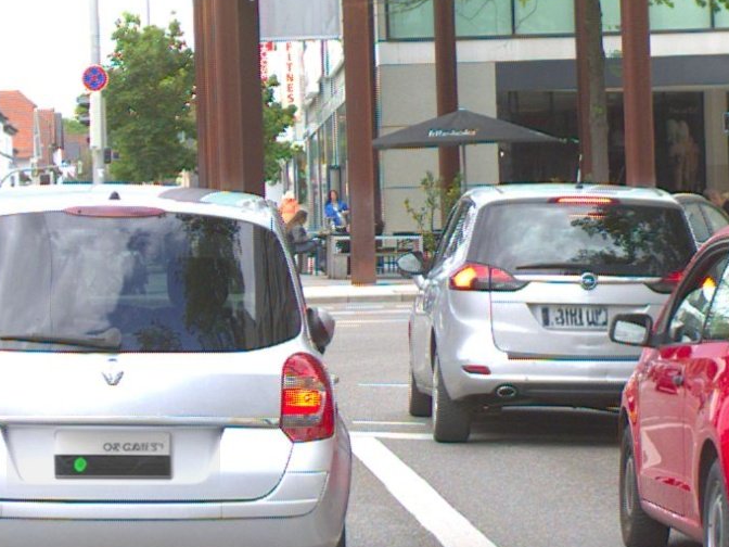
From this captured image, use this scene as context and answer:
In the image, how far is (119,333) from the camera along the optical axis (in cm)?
1238

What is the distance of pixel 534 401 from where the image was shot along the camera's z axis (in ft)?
78.7

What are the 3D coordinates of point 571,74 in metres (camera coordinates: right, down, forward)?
(4.18, -4.00, 75.31)

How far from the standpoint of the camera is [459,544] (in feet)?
54.6

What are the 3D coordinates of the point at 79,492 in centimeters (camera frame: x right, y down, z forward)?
(-94, 72, 1227)

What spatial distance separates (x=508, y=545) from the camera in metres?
16.8

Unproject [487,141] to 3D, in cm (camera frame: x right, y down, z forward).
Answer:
(231, -245, 6963)

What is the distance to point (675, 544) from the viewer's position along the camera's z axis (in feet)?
52.3

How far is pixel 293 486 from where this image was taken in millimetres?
12328

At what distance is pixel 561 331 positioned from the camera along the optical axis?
2311cm

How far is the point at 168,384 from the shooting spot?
40.3 feet

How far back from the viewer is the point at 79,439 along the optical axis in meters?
12.3
